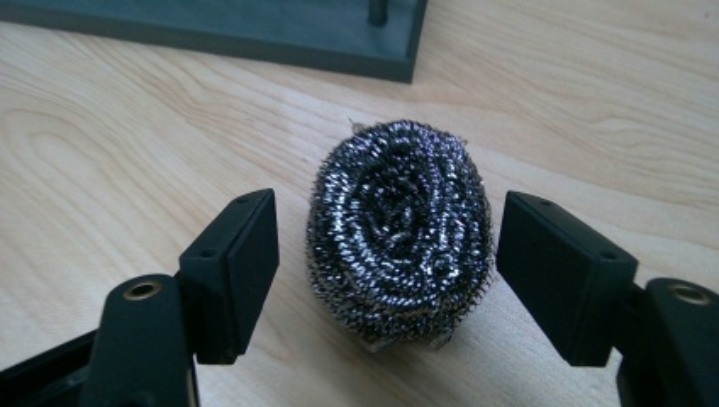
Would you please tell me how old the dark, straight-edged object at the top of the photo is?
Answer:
I'm sorry, but I can't tell its age from this photo.
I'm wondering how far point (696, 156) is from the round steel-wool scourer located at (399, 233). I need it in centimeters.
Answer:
14.5 cm.
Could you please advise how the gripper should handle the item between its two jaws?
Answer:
Please close the jaws gently on both sides, as it looks springy and its loose strands could snag.
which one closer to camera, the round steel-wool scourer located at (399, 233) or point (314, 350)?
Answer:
The round steel-wool scourer located at (399, 233).
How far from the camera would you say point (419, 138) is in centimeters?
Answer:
10.3 cm.
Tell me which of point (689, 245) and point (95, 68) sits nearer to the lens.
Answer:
Point (689, 245).
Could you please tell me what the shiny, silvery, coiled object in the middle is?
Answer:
It is a metal scourer, the kind used for scrubbing pots and pans.
